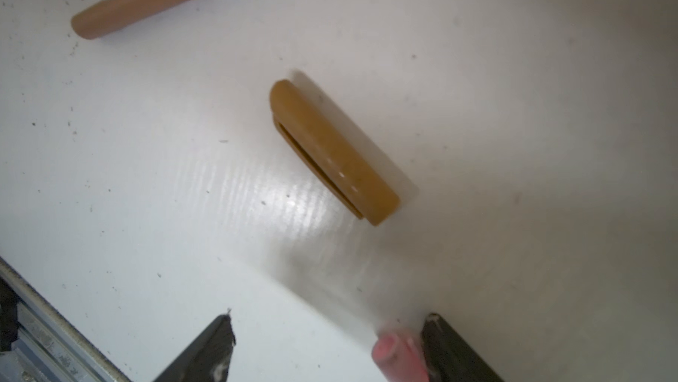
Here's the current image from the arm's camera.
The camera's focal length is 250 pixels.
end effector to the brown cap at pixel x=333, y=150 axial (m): 0.020
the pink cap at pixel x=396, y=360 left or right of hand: right
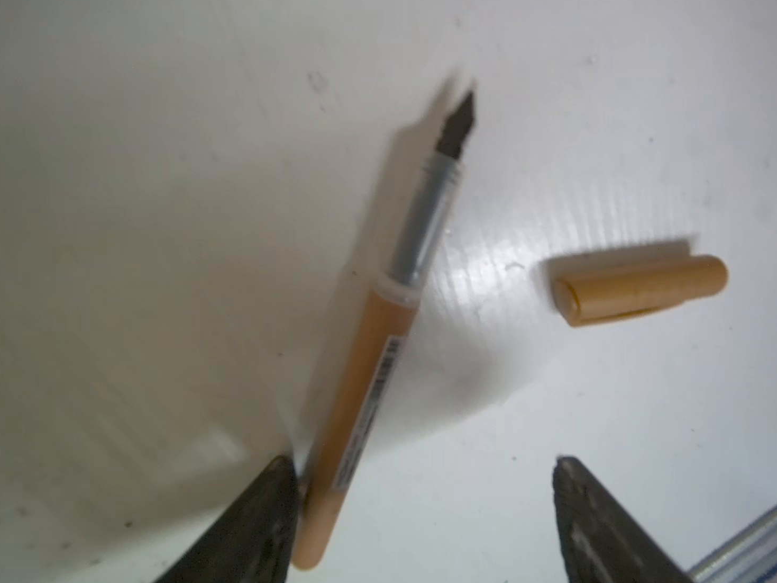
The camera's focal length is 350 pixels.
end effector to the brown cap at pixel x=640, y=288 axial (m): 0.025
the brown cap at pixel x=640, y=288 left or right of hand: right
